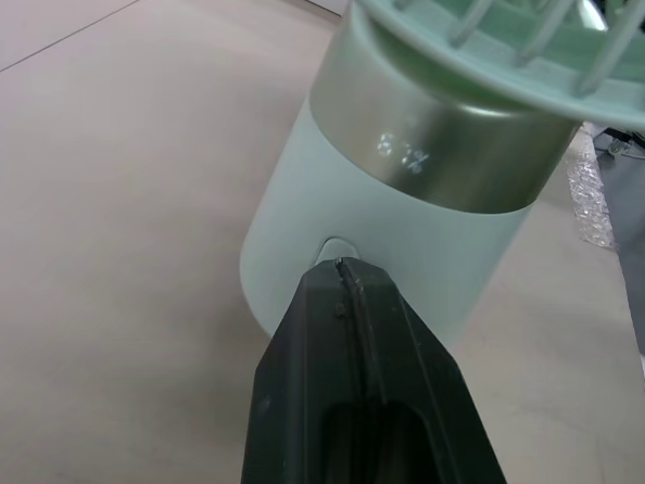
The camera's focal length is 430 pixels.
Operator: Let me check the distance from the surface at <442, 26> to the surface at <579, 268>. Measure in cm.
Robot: 22.7 centimetres
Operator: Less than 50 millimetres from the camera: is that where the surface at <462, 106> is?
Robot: no
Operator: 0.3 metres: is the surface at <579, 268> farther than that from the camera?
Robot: no
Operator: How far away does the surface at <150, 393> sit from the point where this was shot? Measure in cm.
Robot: 13.8 centimetres
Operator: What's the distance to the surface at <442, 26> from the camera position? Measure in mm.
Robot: 65 millimetres
